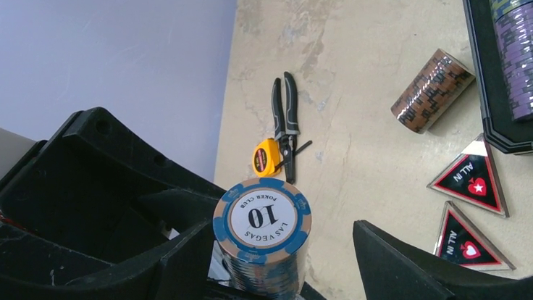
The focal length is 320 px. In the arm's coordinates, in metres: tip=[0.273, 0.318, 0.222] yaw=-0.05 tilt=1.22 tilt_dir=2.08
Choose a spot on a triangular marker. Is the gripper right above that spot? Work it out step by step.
Triangular marker: pixel (466, 181)
Where the gripper would land: (486, 214)
Offset right in the image ≈ -0.009 m
Offset up in the image ≈ 0.028 m
Image right, in the arm's axes = (cos(yaw), sin(yaw)) = (cos(-0.05), sin(-0.05)) = (0.999, -0.050)
Image up, in the arm's axes = (-sin(yaw), cos(yaw)) = (0.050, 0.999)
Move = offset right · image right + offset up · image up = -0.009 · (0.999, -0.050) + 0.028 · (0.050, 0.999) = (-0.008, 0.028) m
New position = tip + move = (0.273, 0.318) + (-0.008, 0.028) = (0.265, 0.346) m
Length of the move = √((-0.008)² + 0.028²) = 0.029 m
Lined up (within 0.02 m)? 0.029 ≥ 0.02, so no
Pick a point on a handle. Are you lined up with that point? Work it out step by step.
Handle: pixel (292, 87)
Where the gripper would land: (486, 214)
Offset right in the image ≈ -0.247 m
Offset up in the image ≈ 0.189 m
Image right, in the arm's axes = (cos(yaw), sin(yaw)) = (cos(-0.05), sin(-0.05)) = (0.999, -0.050)
Image up, in the arm's axes = (-sin(yaw), cos(yaw)) = (0.050, 0.999)
Move = offset right · image right + offset up · image up = -0.247 · (0.999, -0.050) + 0.189 · (0.050, 0.999) = (-0.237, 0.201) m
New position = tip + move = (0.273, 0.318) + (-0.237, 0.201) = (0.036, 0.519) m
Length of the move = √((-0.237)² + 0.201²) = 0.311 m
Lined up (within 0.02 m)? 0.311 ≥ 0.02, so no
